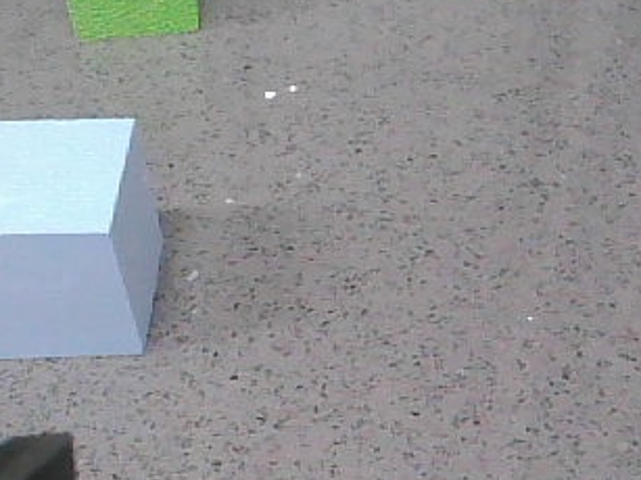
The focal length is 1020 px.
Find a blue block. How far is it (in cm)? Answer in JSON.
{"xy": [38, 236], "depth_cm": 32.5}
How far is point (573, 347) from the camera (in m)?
0.37
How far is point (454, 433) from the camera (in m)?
0.34
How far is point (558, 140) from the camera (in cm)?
45.3
